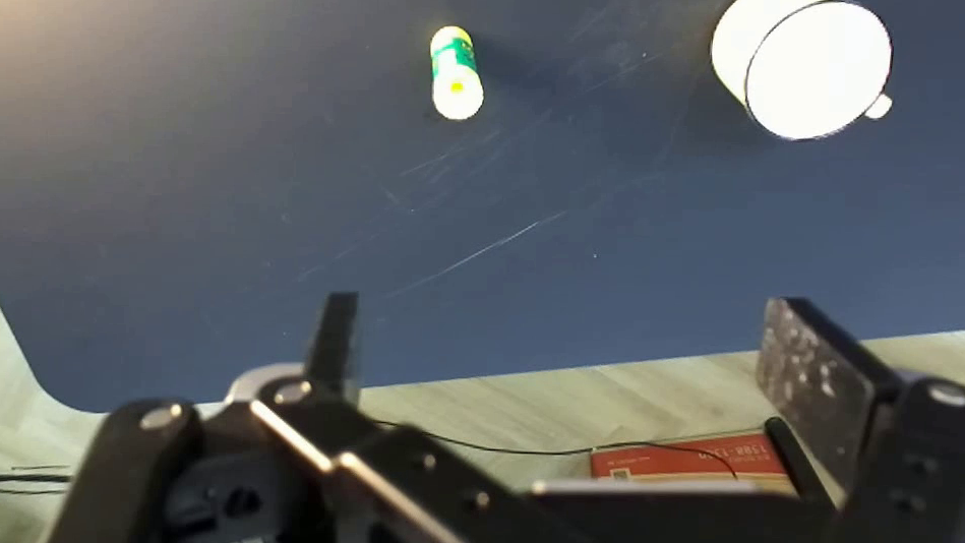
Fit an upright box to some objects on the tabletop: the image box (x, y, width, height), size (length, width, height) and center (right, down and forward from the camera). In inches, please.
- green white glue stick: [430, 26, 53, 94], [1.2, 1.1, 4.6], [-0.8, -5.6, 20.2] in

